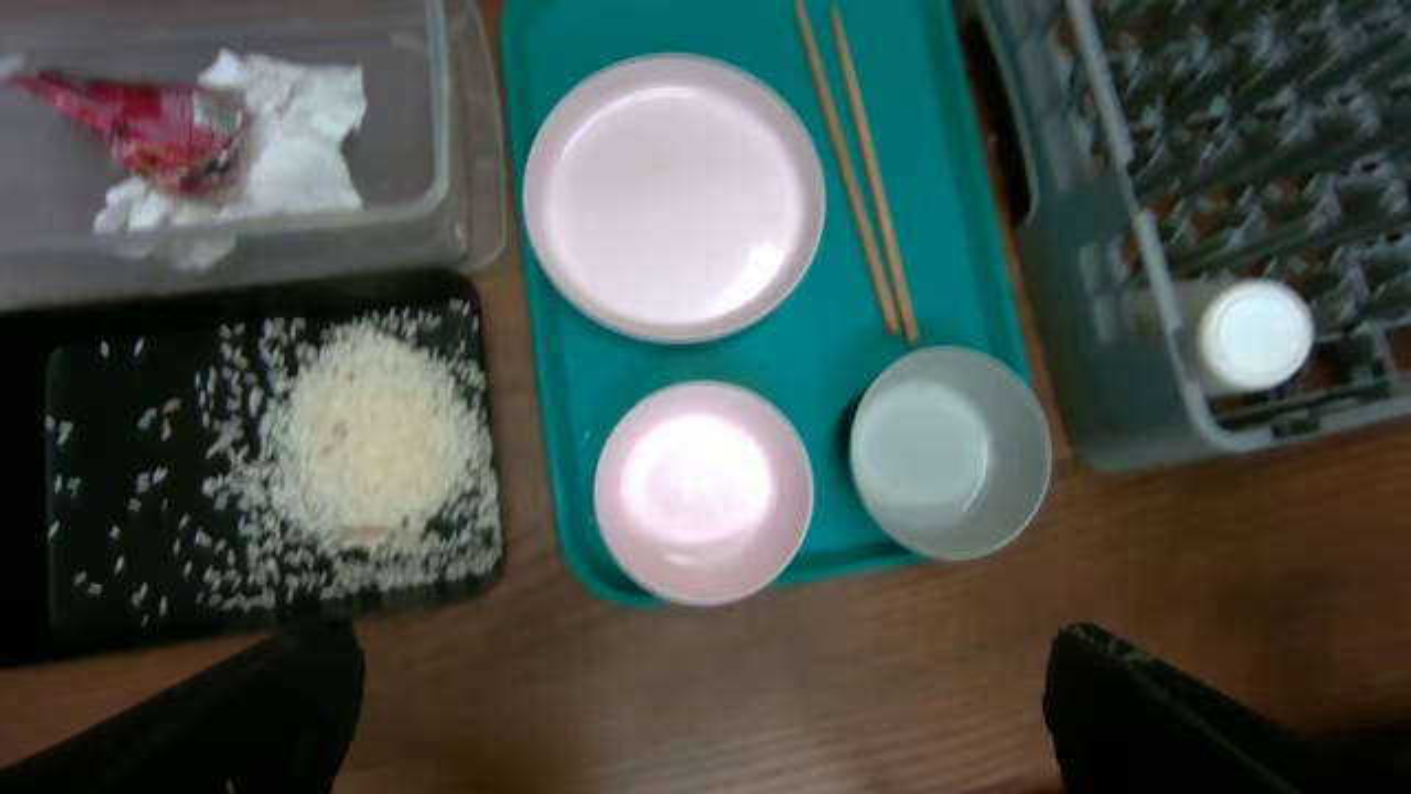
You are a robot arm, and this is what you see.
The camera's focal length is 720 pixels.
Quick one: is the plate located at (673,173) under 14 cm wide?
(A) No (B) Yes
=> (A) No
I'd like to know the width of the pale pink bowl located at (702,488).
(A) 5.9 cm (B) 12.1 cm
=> (B) 12.1 cm
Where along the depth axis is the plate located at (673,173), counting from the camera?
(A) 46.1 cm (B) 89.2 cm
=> (A) 46.1 cm
